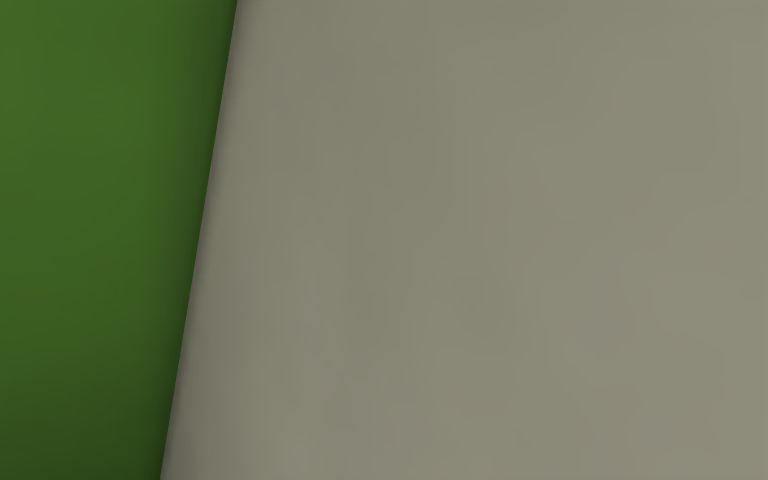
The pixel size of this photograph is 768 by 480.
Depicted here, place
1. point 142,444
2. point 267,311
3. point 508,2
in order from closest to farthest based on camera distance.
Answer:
point 508,2 → point 267,311 → point 142,444

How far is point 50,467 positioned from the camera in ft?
2.090

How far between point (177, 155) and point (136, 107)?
41 mm

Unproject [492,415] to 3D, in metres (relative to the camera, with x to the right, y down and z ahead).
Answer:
(0.019, 0.031, 0.087)

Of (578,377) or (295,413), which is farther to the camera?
(295,413)

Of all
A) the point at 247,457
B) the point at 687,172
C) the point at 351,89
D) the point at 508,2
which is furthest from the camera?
the point at 247,457

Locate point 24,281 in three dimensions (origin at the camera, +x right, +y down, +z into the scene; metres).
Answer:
(-0.255, 0.029, 0.347)

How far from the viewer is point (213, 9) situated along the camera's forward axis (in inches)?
9.43

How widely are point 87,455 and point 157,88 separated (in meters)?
0.594

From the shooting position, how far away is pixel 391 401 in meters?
0.119

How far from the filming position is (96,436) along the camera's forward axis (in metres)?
0.606

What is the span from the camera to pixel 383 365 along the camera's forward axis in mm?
122

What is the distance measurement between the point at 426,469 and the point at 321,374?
0.061 m

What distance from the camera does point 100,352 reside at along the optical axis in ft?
1.492

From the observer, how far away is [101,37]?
23.3cm

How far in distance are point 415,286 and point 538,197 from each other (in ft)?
0.131

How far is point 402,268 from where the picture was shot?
0.112 metres

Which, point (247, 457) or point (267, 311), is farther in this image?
point (247, 457)

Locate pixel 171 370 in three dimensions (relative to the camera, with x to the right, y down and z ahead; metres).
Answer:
(-0.230, 0.141, 0.531)

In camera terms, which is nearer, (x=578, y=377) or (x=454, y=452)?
(x=578, y=377)

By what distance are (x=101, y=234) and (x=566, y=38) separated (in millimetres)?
345

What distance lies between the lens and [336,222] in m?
0.144

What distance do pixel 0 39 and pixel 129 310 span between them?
0.252m
